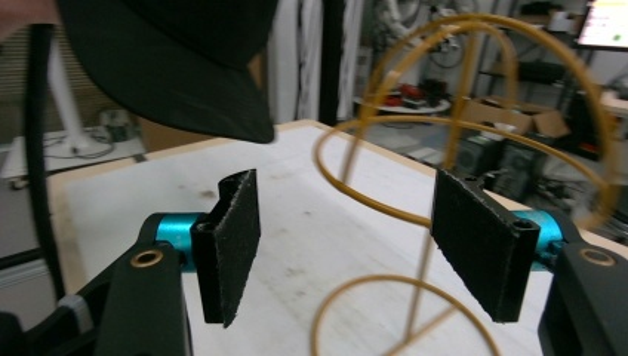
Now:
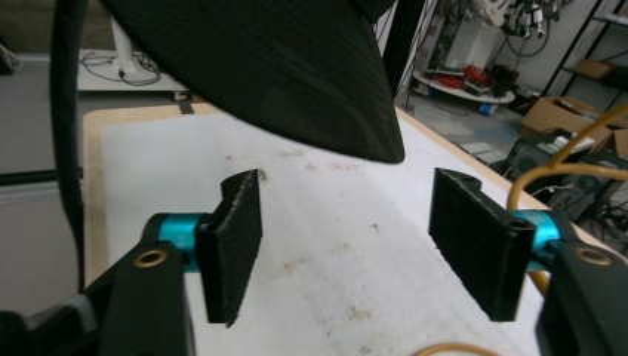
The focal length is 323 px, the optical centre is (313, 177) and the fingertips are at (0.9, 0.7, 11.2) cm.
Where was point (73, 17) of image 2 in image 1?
[38, 96]
